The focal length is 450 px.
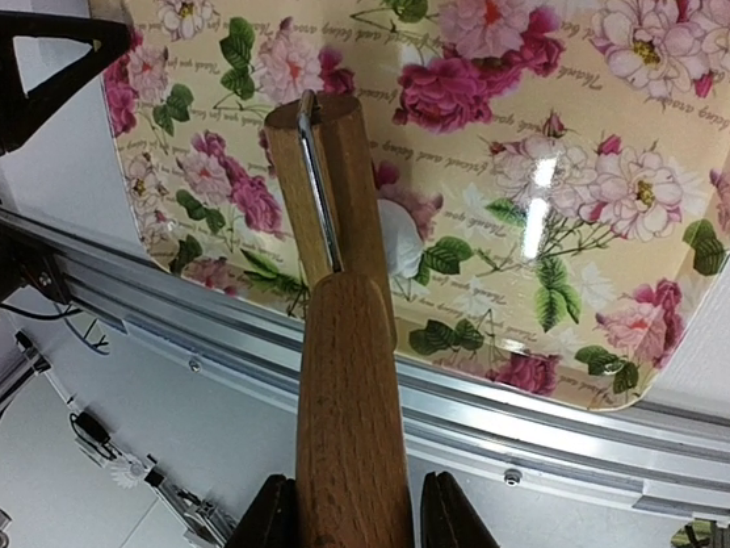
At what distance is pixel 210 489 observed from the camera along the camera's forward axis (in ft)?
1.891

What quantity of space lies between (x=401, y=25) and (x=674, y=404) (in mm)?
221

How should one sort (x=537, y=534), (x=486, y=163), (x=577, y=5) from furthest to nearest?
(x=537, y=534) > (x=486, y=163) > (x=577, y=5)

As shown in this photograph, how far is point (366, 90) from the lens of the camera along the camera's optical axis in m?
0.163

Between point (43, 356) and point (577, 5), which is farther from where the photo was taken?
point (43, 356)

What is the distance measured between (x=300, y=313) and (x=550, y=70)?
173 mm

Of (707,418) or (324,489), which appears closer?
(324,489)

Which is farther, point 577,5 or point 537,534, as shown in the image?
point 537,534

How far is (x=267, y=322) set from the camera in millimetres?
266

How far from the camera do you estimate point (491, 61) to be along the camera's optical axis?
0.454 ft

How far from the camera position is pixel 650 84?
120 mm

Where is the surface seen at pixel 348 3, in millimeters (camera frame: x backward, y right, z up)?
(-144, -6, 98)

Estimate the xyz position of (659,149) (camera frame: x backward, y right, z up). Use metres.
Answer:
(-0.130, 0.102, 0.043)

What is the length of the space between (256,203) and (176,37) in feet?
0.302

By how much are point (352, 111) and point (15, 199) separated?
16.93 inches

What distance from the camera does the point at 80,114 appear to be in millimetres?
245

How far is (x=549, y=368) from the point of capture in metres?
0.206

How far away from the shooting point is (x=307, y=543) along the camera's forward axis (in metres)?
0.072

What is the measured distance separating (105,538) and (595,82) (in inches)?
75.67

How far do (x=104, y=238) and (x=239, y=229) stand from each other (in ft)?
0.527

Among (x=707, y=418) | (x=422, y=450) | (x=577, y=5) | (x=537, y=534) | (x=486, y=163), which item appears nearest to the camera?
(x=577, y=5)

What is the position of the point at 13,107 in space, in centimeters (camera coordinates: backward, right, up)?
(-15.5, -16.2, 7.6)

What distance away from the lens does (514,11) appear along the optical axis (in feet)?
0.411
